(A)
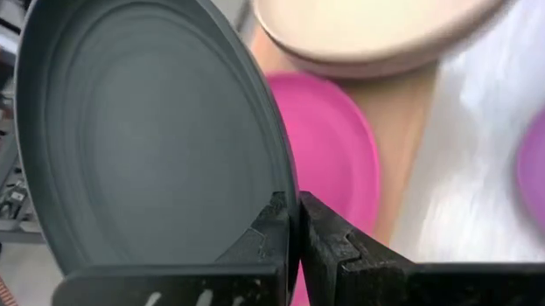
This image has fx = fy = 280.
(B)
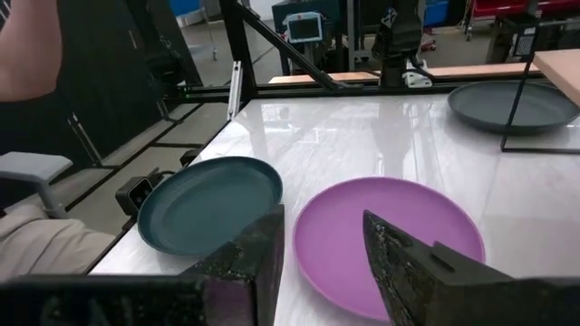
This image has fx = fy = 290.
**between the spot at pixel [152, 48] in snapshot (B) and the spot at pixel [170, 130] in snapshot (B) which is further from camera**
The spot at pixel [170, 130] in snapshot (B) sits farther back.

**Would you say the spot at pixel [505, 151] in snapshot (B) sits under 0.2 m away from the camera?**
no

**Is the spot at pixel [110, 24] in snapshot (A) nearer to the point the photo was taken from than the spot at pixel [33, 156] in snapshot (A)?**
yes

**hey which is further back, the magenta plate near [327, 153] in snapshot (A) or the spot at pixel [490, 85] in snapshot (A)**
The spot at pixel [490, 85] in snapshot (A) is further away.

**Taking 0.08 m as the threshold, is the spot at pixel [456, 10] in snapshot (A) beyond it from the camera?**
yes

